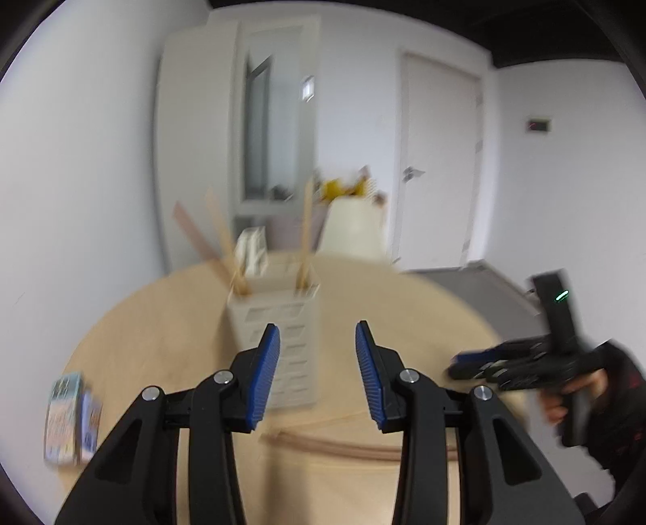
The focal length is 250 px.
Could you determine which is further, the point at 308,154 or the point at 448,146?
the point at 448,146

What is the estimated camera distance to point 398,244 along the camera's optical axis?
2.41 m

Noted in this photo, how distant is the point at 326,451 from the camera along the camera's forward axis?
0.23m

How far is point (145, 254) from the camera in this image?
1.01m

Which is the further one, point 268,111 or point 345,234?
point 345,234

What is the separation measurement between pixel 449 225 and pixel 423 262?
51.2 centimetres

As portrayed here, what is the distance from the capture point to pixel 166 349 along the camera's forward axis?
35.9 centimetres

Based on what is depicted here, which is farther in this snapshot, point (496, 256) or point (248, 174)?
point (496, 256)

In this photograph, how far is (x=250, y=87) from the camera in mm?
887

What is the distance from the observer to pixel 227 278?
61.1 centimetres

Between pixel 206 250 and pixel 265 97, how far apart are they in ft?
2.66

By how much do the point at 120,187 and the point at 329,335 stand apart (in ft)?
3.43

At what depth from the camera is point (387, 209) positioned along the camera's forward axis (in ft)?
7.31

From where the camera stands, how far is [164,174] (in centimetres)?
98.2

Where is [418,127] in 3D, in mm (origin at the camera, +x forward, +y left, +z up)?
(1914, -930, 1362)

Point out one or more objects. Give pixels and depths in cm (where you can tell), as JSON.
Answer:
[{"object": "small colourful packet", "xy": [71, 420]}, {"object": "white door", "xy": [438, 162], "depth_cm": 208.5}]

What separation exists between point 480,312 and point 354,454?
2142 mm

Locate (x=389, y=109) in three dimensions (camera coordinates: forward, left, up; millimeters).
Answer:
(1820, -635, 1461)
